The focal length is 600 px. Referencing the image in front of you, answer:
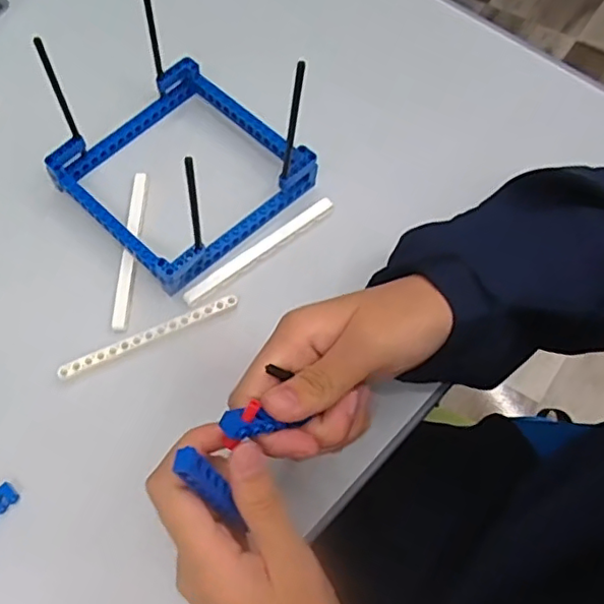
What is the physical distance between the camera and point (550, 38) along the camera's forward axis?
145.5cm

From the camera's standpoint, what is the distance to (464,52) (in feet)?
1.631

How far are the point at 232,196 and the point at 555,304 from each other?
0.685ft

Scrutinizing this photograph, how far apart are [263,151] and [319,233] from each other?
0.070 metres

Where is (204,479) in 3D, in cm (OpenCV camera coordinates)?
(-3.9, 7.0, 22.6)

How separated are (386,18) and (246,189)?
0.658ft

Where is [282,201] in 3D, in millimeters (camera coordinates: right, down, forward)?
(-16, -64, 409)

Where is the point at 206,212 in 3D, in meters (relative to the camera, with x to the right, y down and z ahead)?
(-0.065, -0.058, 0.403)

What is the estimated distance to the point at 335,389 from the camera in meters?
0.259

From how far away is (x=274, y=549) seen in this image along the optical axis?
234 millimetres

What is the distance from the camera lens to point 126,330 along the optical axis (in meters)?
0.367

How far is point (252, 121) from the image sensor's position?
42.7 cm

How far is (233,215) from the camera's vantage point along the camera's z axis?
403 mm

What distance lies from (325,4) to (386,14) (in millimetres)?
48

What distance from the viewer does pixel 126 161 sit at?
1.395 ft

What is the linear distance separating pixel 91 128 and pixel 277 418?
1.040 feet

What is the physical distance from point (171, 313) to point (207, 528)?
6.90 inches

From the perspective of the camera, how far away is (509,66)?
48.9 cm
